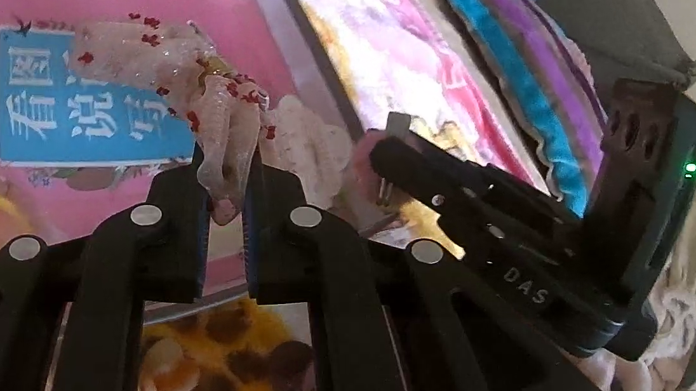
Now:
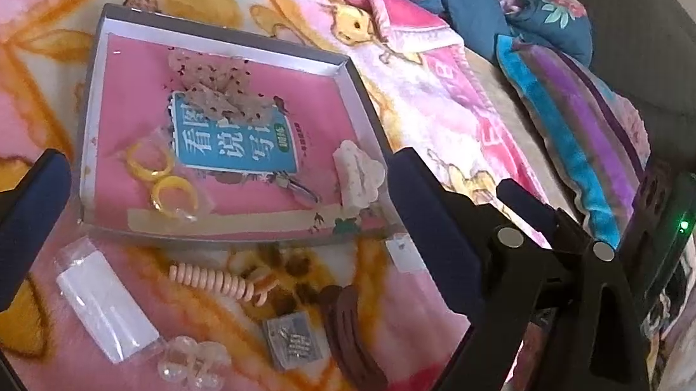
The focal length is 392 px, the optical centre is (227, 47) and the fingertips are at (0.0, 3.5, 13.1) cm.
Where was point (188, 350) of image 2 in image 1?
out of view
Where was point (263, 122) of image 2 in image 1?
[147, 73]
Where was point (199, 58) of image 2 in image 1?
out of view
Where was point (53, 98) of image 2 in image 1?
out of view
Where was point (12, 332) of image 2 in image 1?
out of view
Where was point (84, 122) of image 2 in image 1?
out of view
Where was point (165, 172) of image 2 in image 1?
out of view
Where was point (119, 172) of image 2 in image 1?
out of view
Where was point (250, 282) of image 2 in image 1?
[148, 377]
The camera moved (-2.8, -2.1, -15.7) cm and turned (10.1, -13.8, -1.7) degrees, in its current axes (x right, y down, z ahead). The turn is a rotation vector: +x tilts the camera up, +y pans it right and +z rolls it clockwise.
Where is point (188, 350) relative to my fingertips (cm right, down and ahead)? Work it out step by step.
Match in image 1: out of view, so can't triangulate
Estimated depth ≈ 19.2 cm
Right of the camera ≈ -2.4 cm
Down from the camera ≈ 19.1 cm
Offset = (right, down, depth) - fingertips = (-2.4, 19.1, 19.2) - (0.0, 3.5, 13.1) = (-2.4, 15.6, 6.1) cm
Would closing now pinch that exact spot? no
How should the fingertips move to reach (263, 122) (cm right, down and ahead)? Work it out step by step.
Match in image 1: (147, 73)
Lens distortion: small
Without the rotation = (147, 73) rotated by (-10.1, 13.8, 1.7) degrees = (240, 142)
Disparity in x = 240 - 263 = -23 px
Pixels from centre = 240 - 227 = 13 px
Depth = (focal length × move right - pixels from centre × move ahead) / disparity = (392 × (-2.8) - 13 × (-15.7)) / (-23) = (-1097.6 - (-204.1)) / (-23) = -893.5 / (-23) = 38.8 cm
Right of the camera ≈ 3.7 cm
Down from the camera ≈ 7.6 cm
Offset = (right, down, depth) - fingertips = (3.7, 7.6, 38.8) - (0.0, 3.5, 13.1) = (3.7, 4.1, 25.7) cm
Would closing now pinch that exact spot? no
